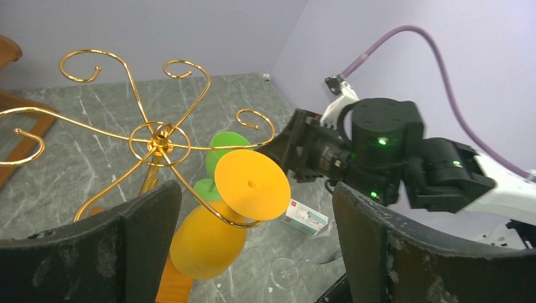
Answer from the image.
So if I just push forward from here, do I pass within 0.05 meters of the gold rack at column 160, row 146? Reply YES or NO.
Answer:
NO.
